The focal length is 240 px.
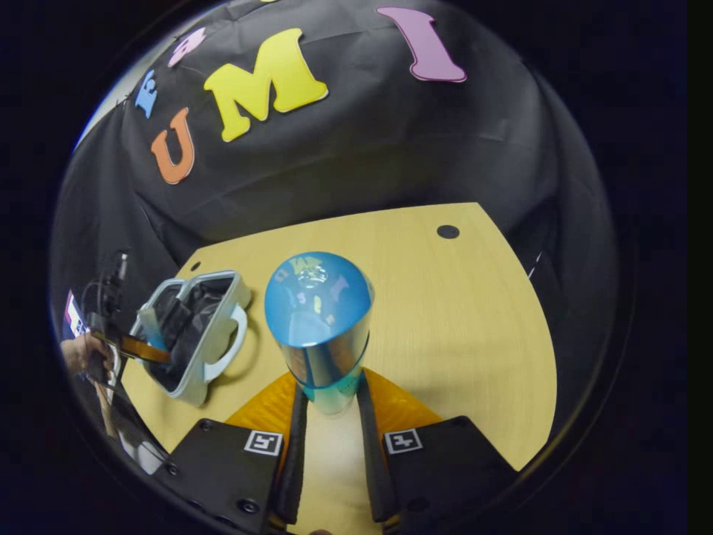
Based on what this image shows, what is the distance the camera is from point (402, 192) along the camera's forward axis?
26.56 inches

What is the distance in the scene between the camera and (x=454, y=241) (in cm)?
50.0

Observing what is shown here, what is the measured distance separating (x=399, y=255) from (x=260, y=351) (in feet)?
1.141

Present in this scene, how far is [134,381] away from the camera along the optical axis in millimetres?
373

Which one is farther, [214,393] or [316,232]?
[316,232]

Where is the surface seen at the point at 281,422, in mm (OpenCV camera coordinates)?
(-30, 74, 80)

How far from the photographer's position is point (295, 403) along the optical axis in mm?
98

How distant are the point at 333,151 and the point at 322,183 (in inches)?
4.56

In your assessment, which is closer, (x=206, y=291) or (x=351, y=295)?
(x=351, y=295)

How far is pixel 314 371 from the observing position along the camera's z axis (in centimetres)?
7.4

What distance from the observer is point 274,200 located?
0.740 metres

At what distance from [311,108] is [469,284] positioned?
0.600 meters

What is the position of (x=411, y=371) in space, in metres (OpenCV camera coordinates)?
(0.081, 0.160, 0.307)

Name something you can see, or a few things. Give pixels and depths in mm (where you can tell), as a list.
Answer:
- tube (151, 327)
- blue-capped bottle (319, 319): 65 mm
- open suitcase (204, 327)

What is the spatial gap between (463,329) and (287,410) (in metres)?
0.318

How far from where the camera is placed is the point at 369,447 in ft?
0.224

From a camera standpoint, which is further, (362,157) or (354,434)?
(362,157)

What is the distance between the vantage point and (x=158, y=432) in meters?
0.254
